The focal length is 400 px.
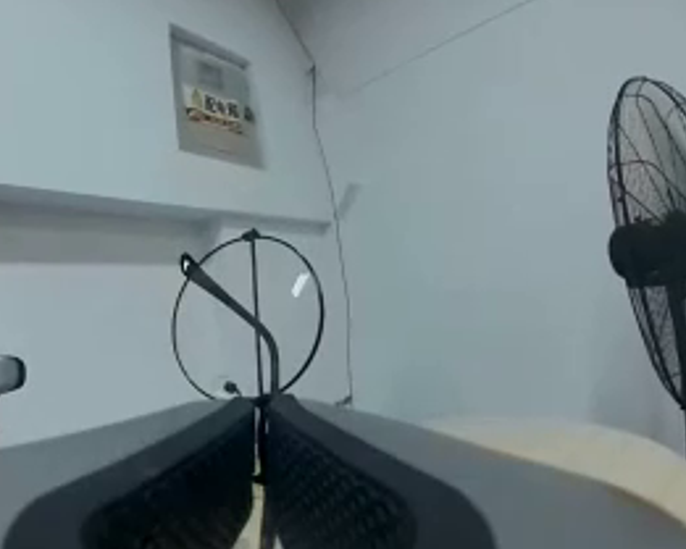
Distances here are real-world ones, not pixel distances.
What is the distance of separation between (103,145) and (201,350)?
77.1 centimetres

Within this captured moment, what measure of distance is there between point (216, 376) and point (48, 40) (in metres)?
1.258

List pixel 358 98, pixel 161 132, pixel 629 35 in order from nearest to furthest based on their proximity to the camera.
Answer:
pixel 161 132 < pixel 629 35 < pixel 358 98

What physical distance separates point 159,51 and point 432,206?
134.2 cm

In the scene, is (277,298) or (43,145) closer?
(43,145)

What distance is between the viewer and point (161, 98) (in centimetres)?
118.7

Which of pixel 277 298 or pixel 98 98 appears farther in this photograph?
pixel 277 298

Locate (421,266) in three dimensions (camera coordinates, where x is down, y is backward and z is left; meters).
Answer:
(-0.032, -1.859, -0.365)

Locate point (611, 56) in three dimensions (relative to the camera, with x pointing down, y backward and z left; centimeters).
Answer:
(-82.7, -135.0, -113.3)

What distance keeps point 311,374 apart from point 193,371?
1.796 ft

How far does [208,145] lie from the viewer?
4.584ft

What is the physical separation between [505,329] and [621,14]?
1.403 meters

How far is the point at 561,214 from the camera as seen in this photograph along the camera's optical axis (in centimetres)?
154.0

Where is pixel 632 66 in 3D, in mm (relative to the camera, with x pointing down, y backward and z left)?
(-765, -1315, -1196)

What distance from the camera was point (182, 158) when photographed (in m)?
1.224

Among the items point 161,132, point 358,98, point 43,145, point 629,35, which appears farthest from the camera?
point 358,98

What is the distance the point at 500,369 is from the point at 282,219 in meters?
1.133

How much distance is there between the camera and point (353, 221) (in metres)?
2.022

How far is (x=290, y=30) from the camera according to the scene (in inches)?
81.47

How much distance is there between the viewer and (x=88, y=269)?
1.035m

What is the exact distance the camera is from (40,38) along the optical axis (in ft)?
2.656

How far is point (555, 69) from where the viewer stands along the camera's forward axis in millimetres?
1471

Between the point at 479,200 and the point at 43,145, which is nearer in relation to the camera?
the point at 43,145
